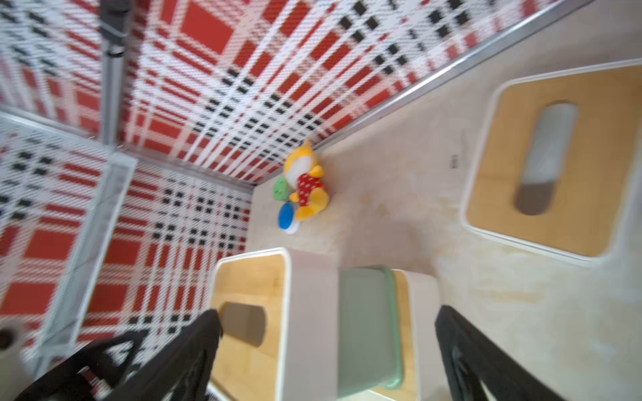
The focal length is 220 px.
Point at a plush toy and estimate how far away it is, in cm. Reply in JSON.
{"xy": [302, 170], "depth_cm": 55.9}
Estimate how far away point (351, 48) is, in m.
0.43
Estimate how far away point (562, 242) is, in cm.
20.9
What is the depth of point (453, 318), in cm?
8.8
